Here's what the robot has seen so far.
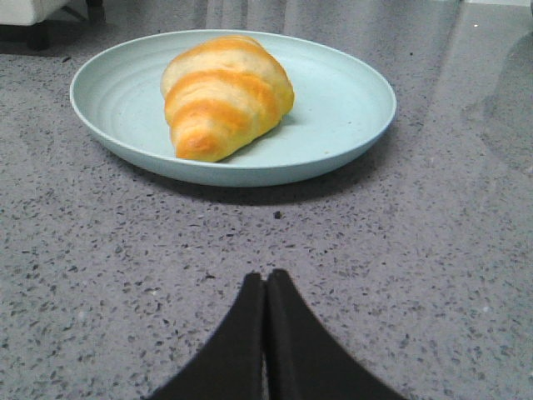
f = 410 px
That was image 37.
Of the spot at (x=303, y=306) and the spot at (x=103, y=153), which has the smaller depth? the spot at (x=303, y=306)
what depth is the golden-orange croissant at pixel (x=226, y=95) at 0.229 metres
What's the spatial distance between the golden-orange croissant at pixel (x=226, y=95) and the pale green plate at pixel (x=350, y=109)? 0.104 metres
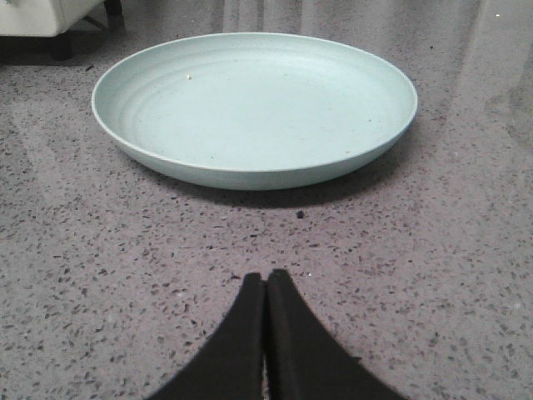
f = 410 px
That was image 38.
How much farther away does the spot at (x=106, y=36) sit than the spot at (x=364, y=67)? 0.107 metres
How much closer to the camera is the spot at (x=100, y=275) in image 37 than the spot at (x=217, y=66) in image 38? 0.166 metres
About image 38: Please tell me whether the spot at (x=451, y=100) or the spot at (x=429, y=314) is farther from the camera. the spot at (x=451, y=100)
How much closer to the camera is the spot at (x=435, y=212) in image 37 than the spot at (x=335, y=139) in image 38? 0.041 metres
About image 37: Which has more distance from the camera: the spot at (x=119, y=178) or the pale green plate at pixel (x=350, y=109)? the pale green plate at pixel (x=350, y=109)
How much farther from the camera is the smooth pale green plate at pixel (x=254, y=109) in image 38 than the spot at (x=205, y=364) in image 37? 0.215 metres
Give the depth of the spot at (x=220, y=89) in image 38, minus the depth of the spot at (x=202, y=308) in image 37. 0.149 metres
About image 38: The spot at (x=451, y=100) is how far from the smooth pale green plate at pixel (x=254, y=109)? 0.152 metres
